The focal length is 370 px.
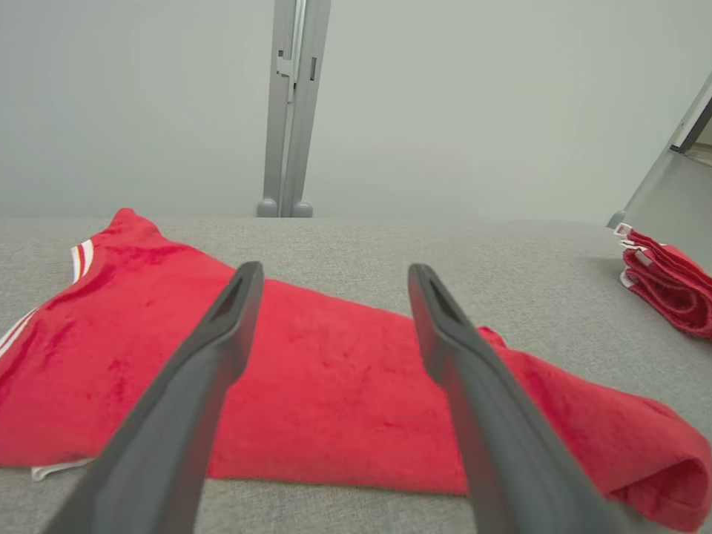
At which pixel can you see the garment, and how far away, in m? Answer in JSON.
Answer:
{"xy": [324, 371], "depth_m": 0.209}

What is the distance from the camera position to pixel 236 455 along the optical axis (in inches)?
6.86

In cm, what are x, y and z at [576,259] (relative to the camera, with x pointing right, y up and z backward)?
(27.1, 1.0, -46.7)

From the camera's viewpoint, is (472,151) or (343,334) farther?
(472,151)

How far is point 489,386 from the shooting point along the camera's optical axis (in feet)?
0.23

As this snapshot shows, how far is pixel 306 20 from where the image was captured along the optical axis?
0.53 metres

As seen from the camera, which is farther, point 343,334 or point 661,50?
point 661,50

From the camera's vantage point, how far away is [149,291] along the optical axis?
0.23m

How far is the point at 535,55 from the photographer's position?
68.9cm

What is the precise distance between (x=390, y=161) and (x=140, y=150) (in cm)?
45.7

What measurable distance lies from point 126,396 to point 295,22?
57.4 centimetres

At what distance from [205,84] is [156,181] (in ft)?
0.62

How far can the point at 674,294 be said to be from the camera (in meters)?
0.40

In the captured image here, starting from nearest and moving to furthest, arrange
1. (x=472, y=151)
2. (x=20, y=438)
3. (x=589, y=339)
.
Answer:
(x=20, y=438), (x=589, y=339), (x=472, y=151)

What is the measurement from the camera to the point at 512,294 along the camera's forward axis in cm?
36.2

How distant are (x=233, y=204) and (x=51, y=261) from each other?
0.43 m

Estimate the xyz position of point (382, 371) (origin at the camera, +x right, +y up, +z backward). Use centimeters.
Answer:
(1.5, -6.1, -21.9)

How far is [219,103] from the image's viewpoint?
56.4 cm
